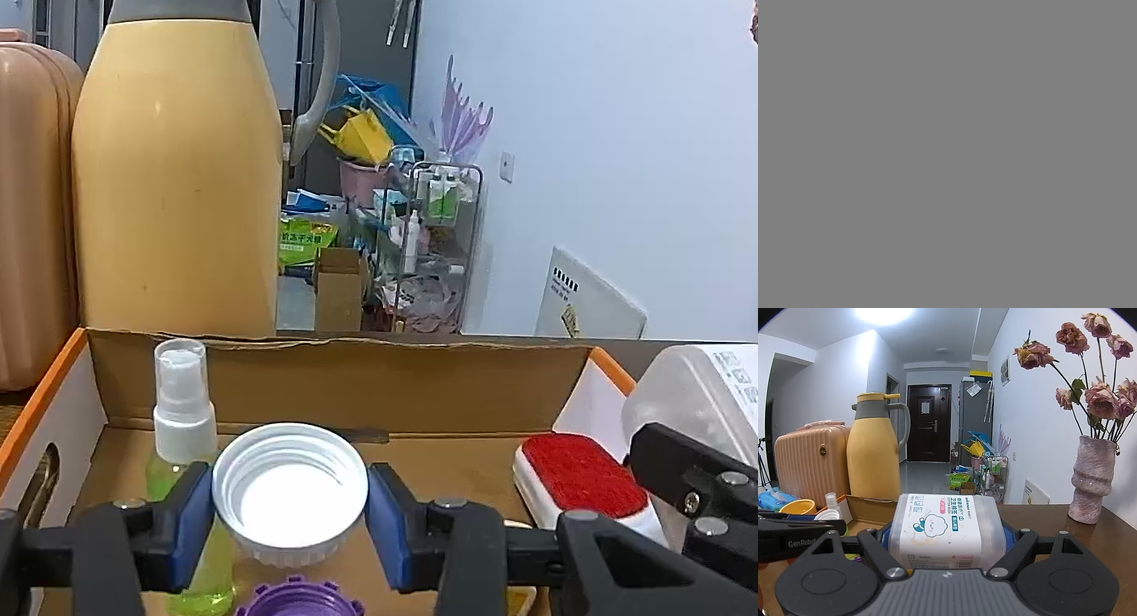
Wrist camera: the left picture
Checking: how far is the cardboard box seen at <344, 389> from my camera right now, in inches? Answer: It's 14.4 inches away.
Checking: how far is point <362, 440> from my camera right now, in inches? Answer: It's 14.7 inches away.
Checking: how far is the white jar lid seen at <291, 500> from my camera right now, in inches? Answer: It's 5.6 inches away.
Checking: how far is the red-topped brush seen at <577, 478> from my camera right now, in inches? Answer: It's 11.1 inches away.
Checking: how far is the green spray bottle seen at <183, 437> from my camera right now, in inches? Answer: It's 7.6 inches away.
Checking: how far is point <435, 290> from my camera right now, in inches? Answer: It's 83.3 inches away.
